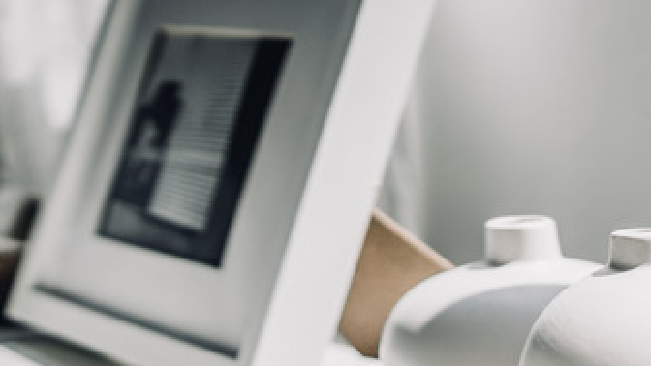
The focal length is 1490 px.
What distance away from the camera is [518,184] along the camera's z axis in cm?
112

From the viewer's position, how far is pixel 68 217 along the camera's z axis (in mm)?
1206

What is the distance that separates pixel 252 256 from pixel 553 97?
0.26 meters

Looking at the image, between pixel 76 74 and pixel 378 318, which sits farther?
pixel 76 74

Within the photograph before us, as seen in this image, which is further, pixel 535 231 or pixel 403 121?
pixel 403 121

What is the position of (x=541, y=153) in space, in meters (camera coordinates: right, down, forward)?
(0.16, -0.02, 1.09)

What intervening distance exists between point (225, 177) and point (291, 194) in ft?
0.39

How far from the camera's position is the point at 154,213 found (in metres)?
1.10

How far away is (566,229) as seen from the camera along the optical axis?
3.51ft

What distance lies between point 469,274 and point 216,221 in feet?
0.88

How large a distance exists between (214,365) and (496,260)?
231mm

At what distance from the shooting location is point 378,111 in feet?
3.03

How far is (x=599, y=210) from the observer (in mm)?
1029

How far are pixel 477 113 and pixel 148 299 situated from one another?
291mm

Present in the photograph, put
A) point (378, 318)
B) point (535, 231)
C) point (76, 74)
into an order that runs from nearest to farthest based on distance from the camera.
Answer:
point (535, 231) < point (378, 318) < point (76, 74)

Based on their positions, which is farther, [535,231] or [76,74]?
[76,74]

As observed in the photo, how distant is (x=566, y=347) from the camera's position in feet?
2.01

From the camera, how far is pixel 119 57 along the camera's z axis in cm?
121

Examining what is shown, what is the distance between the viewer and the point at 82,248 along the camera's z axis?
46.3 inches

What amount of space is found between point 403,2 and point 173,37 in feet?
0.89

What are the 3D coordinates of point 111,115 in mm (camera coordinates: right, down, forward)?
(-168, -53, 1195)

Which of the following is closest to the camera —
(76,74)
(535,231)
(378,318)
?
(535,231)

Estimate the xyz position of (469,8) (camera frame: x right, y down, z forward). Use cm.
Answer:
(11, -14, 116)
